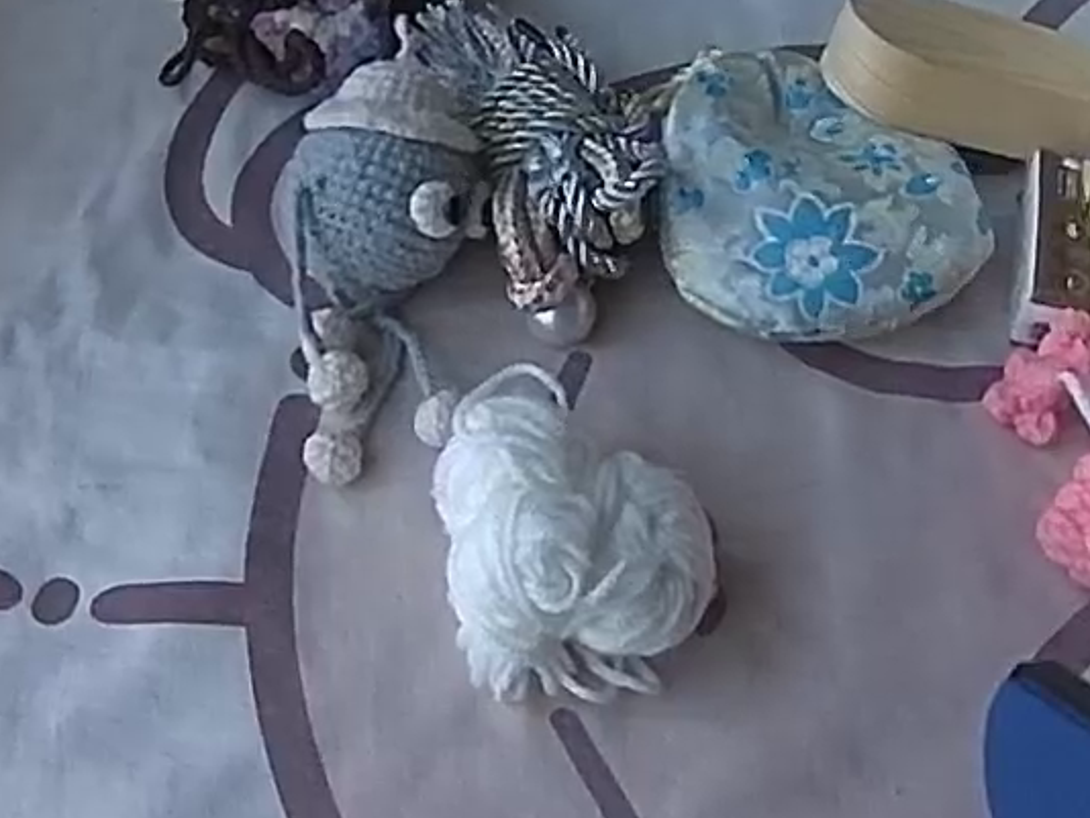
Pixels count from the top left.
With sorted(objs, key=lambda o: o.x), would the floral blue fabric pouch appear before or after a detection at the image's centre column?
after
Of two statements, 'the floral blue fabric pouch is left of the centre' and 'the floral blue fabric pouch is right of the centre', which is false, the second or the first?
the first
